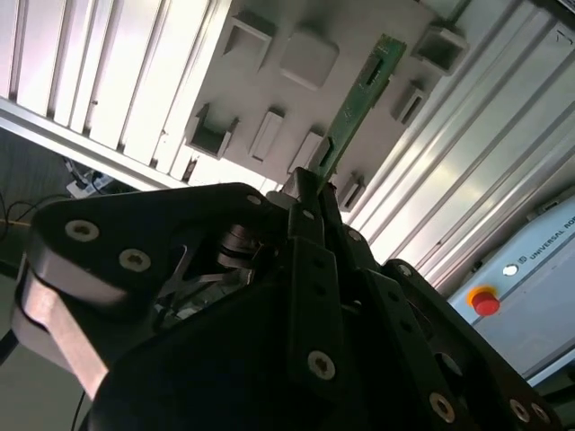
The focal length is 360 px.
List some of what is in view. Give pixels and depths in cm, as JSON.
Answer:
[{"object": "holder block", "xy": [296, 63], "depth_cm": 21.3}, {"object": "red button", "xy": [485, 303], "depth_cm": 42.4}, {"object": "ram stick", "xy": [358, 100], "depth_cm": 14.9}]

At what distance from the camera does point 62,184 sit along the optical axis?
4.554 feet

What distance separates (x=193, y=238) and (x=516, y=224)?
457mm

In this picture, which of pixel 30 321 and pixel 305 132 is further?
pixel 305 132

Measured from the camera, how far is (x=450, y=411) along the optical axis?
0.214 ft

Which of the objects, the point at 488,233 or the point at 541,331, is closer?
the point at 488,233

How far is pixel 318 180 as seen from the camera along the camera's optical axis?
0.154 metres

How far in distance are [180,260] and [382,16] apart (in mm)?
316

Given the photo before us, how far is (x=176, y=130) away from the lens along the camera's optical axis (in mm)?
392

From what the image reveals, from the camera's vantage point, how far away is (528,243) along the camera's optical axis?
1.317ft

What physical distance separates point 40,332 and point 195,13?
1.087 ft

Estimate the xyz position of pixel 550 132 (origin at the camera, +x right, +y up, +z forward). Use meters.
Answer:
(0.281, 0.086, 0.374)

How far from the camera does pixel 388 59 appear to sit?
139mm

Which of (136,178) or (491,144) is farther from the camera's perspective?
(136,178)

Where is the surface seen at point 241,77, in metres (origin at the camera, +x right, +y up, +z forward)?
(-0.044, 0.135, 0.351)

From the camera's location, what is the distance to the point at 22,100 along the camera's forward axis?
0.378 metres

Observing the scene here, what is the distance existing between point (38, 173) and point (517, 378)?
64.99 inches

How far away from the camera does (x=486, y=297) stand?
427 mm
